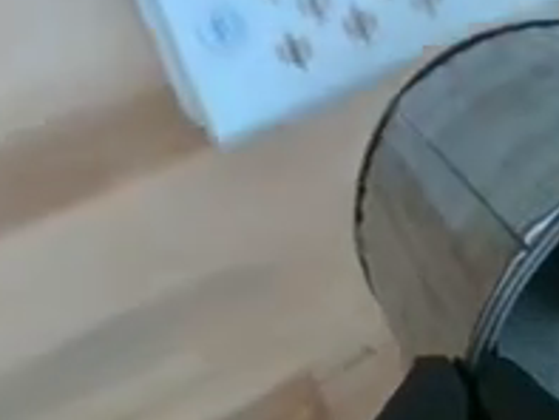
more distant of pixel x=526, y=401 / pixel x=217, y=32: Pixel x=217, y=32
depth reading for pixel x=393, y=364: 0.38 m
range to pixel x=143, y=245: 0.35 m
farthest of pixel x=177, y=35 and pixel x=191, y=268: Pixel x=191, y=268
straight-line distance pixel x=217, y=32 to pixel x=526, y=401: 0.14 m
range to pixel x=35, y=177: 0.34 m
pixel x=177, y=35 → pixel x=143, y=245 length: 0.16 m
